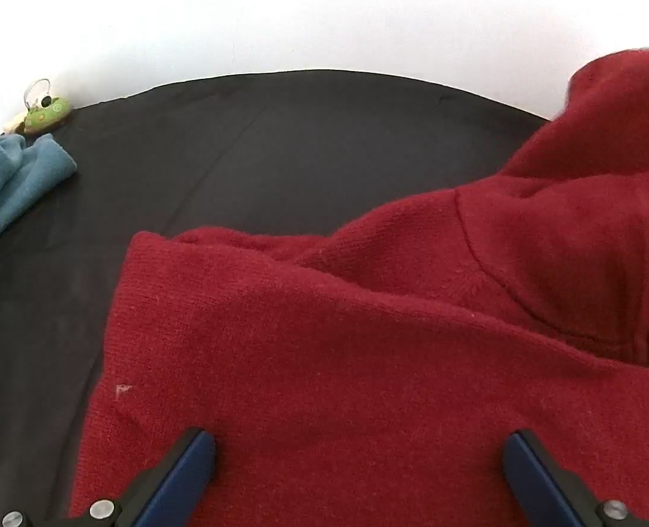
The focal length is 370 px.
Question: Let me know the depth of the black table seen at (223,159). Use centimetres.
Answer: 24.1 cm.

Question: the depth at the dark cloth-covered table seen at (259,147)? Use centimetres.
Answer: 25.2 cm.

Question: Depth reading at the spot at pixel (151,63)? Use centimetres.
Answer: 34.0 cm.

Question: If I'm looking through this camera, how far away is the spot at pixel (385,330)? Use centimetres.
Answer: 10.8 cm.

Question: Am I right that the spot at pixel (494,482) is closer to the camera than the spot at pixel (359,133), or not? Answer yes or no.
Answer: Yes.

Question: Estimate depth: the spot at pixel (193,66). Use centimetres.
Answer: 34.5 cm.

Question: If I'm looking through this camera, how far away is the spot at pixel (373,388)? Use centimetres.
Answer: 10.8 cm.

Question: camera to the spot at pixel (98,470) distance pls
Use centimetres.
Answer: 8.7 cm.

